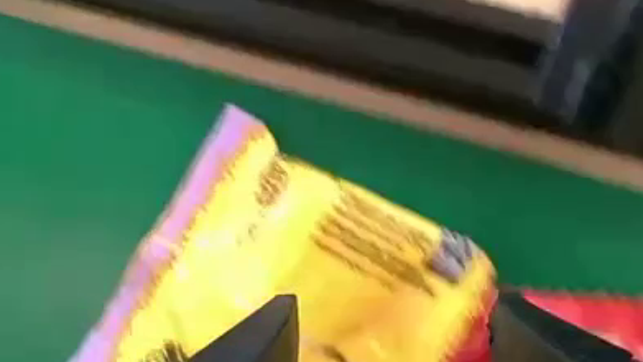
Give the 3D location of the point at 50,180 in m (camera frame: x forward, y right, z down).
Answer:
(0.150, -0.074, 0.000)

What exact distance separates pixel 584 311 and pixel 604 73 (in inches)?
1.99

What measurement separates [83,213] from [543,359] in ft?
0.40

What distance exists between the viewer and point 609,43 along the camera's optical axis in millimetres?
100

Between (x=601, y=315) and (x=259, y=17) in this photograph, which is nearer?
(x=601, y=315)

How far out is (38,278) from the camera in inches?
5.73

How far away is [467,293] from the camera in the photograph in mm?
118

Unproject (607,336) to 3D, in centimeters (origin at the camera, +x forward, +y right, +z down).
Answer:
(11.0, 6.2, 3.4)

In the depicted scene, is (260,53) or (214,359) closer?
(214,359)

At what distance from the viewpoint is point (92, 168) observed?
14.8 centimetres

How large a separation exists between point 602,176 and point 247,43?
94 millimetres

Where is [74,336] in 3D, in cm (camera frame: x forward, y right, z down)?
(14.1, -6.5, 4.1)

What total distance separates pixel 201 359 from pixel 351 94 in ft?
0.27

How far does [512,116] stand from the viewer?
4.96 inches

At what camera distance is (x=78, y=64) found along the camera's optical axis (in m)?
0.15

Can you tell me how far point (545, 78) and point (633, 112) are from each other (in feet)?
0.06

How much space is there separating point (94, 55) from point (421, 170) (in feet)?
0.31

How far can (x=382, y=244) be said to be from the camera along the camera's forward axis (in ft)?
0.40

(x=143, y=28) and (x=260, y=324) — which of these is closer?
(x=260, y=324)

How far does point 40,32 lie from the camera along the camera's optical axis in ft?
0.52

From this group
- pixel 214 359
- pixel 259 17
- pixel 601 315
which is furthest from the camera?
pixel 259 17

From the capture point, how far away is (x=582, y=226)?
12.2 centimetres

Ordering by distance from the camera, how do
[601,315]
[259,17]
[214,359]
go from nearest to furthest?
1. [214,359]
2. [601,315]
3. [259,17]
